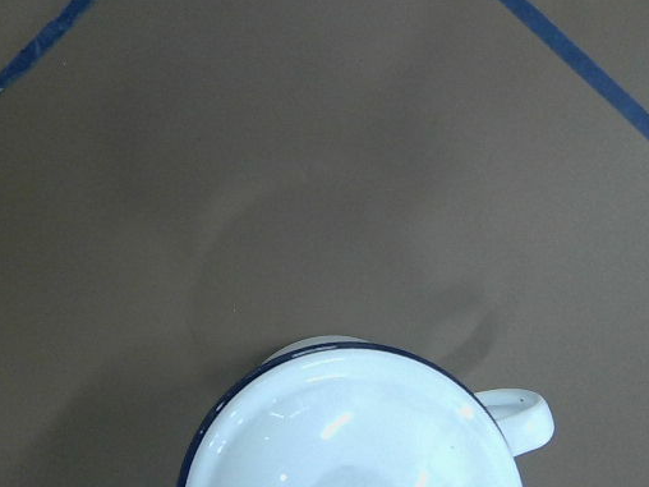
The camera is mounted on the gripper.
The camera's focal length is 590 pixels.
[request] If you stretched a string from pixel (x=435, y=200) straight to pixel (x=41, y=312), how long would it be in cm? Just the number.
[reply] 19.9
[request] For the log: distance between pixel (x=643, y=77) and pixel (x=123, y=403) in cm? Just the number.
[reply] 30.0
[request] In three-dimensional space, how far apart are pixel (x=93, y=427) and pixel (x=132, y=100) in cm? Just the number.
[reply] 16.0
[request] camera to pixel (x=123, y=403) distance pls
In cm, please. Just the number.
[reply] 28.1
